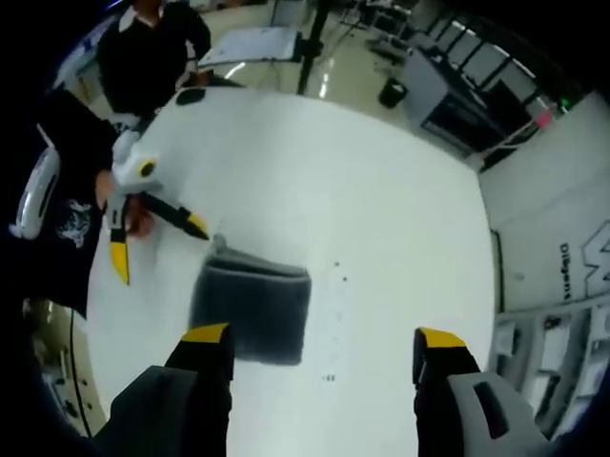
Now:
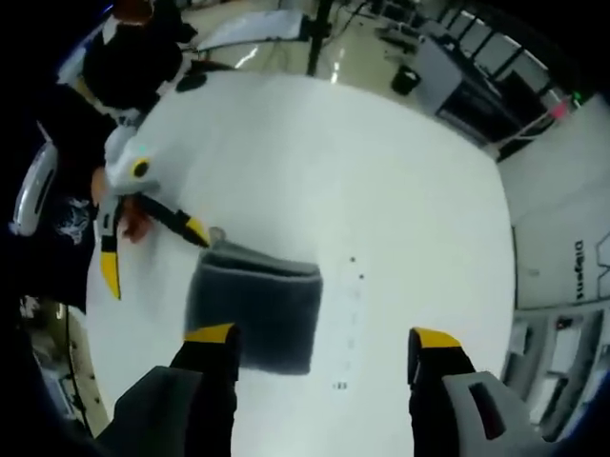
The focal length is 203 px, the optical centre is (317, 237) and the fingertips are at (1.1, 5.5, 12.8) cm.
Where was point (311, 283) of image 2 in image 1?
[300, 284]
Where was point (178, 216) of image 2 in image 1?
[180, 212]
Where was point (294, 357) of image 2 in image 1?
[287, 348]
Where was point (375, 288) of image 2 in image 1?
[360, 289]
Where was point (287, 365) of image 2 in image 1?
[280, 355]
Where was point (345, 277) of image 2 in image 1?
[332, 279]
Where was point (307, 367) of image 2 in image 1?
[298, 357]
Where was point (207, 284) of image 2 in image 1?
[210, 283]
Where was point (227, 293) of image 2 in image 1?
[227, 289]
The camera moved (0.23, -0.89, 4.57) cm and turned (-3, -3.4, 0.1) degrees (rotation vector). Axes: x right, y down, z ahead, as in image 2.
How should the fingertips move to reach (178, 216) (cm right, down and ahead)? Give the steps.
In image 1: (180, 212)
Lens distortion: too large to triangulate
Depth by eye ≈ 23.1 cm
Right of the camera ≈ -19.2 cm
Down from the camera ≈ -2.9 cm
Offset = (right, down, depth) - fingertips = (-19.2, -2.9, 23.1) - (1.1, 5.5, 12.8) = (-20.3, -8.4, 10.3) cm
Between the fingers? no
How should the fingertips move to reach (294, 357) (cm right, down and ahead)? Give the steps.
In image 1: (287, 348)
Lens distortion: too large to triangulate
Depth by eye ≈ 24.0 cm
Right of the camera ≈ -3.1 cm
Down from the camera ≈ 16.3 cm
Offset = (right, down, depth) - fingertips = (-3.1, 16.3, 24.0) - (1.1, 5.5, 12.8) = (-4.2, 10.8, 11.2) cm
Between the fingers? no
